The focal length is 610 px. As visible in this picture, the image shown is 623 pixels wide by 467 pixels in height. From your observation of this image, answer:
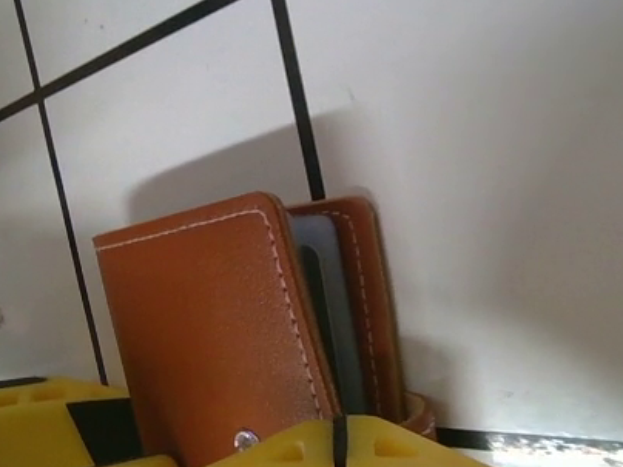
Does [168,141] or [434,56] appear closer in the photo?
[434,56]

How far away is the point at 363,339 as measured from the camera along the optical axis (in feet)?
0.41

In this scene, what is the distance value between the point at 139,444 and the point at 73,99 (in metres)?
0.10

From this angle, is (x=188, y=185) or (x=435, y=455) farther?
(x=188, y=185)

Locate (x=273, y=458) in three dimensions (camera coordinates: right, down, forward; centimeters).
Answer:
(-0.5, 2.9, 7.8)

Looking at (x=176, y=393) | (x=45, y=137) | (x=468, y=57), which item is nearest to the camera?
(x=468, y=57)

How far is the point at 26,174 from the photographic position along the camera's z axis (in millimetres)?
202

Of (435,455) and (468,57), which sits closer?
(435,455)

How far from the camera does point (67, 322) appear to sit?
204mm

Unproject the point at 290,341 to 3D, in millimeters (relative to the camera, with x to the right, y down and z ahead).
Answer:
(-4, 20, 116)

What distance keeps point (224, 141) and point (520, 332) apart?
0.08 meters

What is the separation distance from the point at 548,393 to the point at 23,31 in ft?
0.59

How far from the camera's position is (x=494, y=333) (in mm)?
111

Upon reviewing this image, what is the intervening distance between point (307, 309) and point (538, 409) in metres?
0.04

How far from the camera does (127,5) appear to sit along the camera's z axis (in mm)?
158

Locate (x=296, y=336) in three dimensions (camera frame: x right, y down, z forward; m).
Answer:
(-0.003, 0.019, 0.115)

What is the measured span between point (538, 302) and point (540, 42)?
0.144 ft

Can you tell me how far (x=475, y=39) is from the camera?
10.3 cm

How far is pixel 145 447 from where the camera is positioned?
16.3cm

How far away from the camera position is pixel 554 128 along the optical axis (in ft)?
0.32

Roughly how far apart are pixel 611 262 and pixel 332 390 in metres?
0.06

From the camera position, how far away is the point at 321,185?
129mm

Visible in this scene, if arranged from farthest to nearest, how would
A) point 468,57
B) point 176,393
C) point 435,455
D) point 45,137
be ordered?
1. point 45,137
2. point 176,393
3. point 468,57
4. point 435,455
